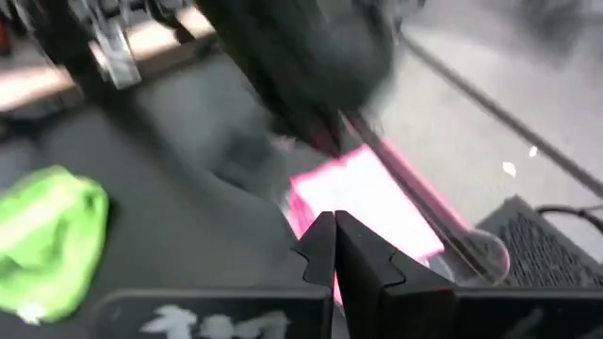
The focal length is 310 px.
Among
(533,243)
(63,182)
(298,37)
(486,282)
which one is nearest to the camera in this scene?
(298,37)

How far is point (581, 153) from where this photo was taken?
1.43 metres

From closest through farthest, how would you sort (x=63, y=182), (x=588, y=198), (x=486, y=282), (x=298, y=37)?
(x=298, y=37), (x=486, y=282), (x=63, y=182), (x=588, y=198)

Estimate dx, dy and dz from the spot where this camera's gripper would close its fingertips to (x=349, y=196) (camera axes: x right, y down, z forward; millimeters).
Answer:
(46, 12, 269)

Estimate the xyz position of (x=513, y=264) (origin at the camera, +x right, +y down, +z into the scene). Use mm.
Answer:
(451, 198, 648)

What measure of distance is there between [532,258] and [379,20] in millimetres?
712

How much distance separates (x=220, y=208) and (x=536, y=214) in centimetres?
71.6

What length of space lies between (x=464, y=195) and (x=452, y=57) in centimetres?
95.8

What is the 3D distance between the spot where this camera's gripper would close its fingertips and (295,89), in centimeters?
12.4

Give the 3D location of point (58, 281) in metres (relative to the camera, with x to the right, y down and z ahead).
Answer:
(-0.321, 0.144, 0.398)

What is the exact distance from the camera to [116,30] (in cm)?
56.4

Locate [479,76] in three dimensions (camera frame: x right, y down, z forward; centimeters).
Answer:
(100.9, -54.3, 174.1)

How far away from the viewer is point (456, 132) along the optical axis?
1.53 metres

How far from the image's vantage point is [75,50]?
0.52 metres

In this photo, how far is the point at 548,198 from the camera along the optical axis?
4.304 ft

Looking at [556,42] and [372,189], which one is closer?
[372,189]

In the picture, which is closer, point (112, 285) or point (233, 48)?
point (233, 48)

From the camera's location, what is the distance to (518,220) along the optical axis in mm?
701

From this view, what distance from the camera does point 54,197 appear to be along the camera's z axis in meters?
0.44

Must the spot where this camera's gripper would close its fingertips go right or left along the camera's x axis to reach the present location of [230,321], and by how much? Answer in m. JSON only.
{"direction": "left", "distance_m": 0.019}

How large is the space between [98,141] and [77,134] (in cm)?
5.0

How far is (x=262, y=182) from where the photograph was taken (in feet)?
1.55

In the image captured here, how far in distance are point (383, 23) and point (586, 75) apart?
219.6 cm

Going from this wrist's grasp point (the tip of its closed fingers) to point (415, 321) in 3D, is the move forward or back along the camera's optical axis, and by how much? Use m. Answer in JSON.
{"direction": "back", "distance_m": 0.063}

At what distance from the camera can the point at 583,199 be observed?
1.30 metres

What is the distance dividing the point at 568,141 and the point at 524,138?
0.20 meters

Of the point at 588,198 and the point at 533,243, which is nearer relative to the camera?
the point at 533,243
